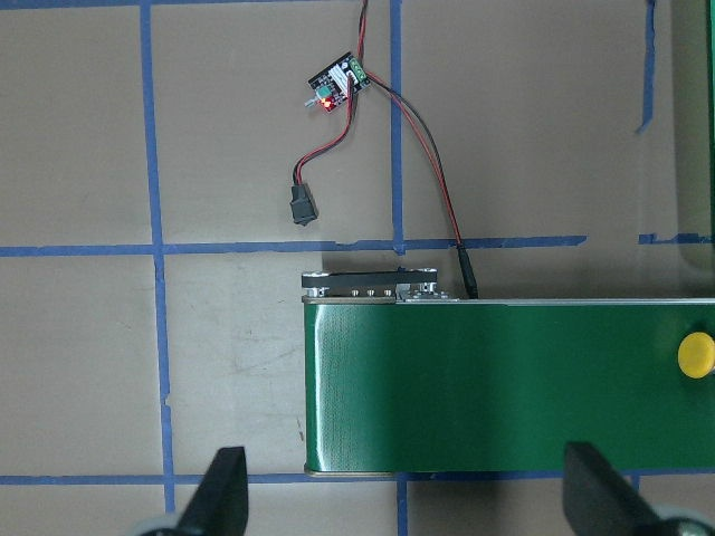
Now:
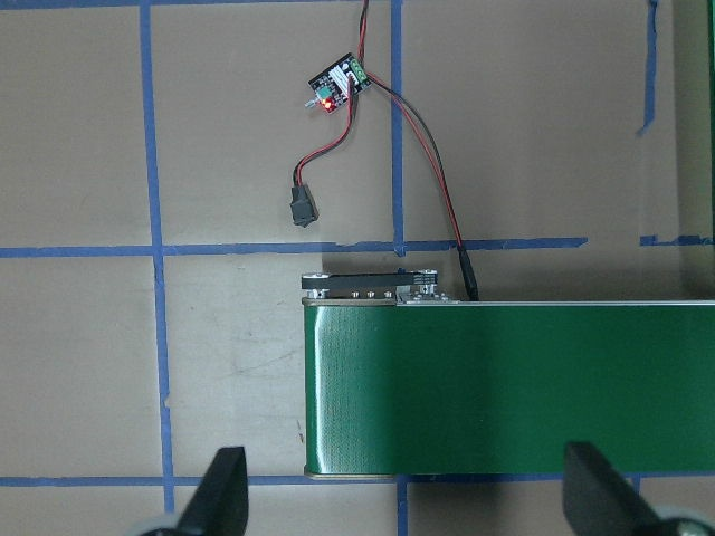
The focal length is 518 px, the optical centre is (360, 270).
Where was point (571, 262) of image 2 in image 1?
[570, 261]
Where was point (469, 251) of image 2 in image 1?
[469, 250]
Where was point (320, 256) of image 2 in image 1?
[319, 254]
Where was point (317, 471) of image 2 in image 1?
[318, 469]
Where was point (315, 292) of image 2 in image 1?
[315, 290]
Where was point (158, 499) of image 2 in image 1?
[158, 498]
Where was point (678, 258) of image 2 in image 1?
[677, 256]
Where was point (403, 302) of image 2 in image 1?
[403, 300]
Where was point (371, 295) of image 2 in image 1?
[371, 293]
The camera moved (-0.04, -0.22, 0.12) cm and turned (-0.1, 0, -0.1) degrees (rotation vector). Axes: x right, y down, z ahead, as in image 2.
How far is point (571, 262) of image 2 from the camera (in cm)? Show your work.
Match in image 1: (570, 261)
Lens distortion: small
Without the rotation = (570, 261) rotated by (0.1, 0, 0.1) degrees = (570, 260)
Shift in y = 260 - 262 = -2 px, too small to triangulate
Depth ≈ 51.2 cm
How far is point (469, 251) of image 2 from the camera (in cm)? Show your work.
Match in image 1: (469, 250)
Lens distortion: small
Without the rotation = (469, 250) rotated by (0.1, 0, 0.1) degrees = (469, 249)
Shift in y = 249 - 251 = -2 px, too small to triangulate
Depth ≈ 51.1 cm
